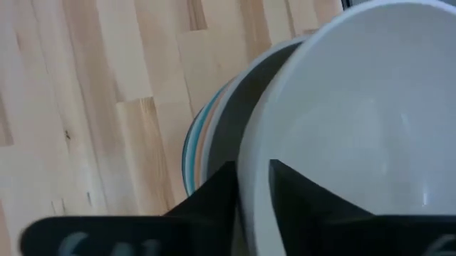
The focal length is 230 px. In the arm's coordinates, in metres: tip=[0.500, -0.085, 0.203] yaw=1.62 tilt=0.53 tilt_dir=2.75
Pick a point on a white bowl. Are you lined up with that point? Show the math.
White bowl: at (356, 107)
Spot straight below the gripper: (201, 164)
Offset right in the picture ≈ 0.075 m
Offset up in the picture ≈ 0.037 m
Picture right, in the arm's axes = (cos(yaw), sin(yaw)) = (cos(1.62), sin(1.62)) = (-0.049, 0.999)
Picture up, in the arm's axes = (-sin(yaw), cos(yaw)) = (-0.999, -0.049)
Move = offset right × picture right + offset up × picture up = 0.075 × (-0.049, 0.999) + 0.037 × (-0.999, -0.049) = (-0.041, 0.073) m
Goal = tip + move = (0.500, -0.085) + (-0.041, 0.073) = (0.459, -0.012) m
Length of the move = √((-0.041)² + 0.073²) = 0.084 m
Lined up (within 0.02 m)? 0.084 ≥ 0.02, so no
